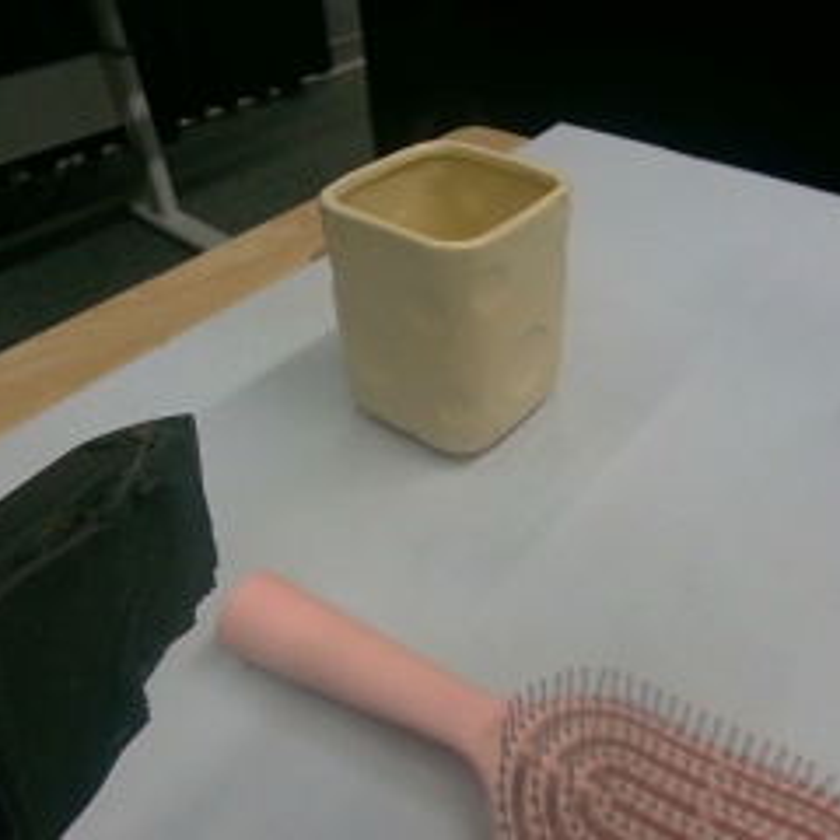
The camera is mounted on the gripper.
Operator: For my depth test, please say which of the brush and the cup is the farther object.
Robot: cup
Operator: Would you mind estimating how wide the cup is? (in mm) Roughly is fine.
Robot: 99
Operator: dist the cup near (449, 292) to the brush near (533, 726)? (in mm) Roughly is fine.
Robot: 152
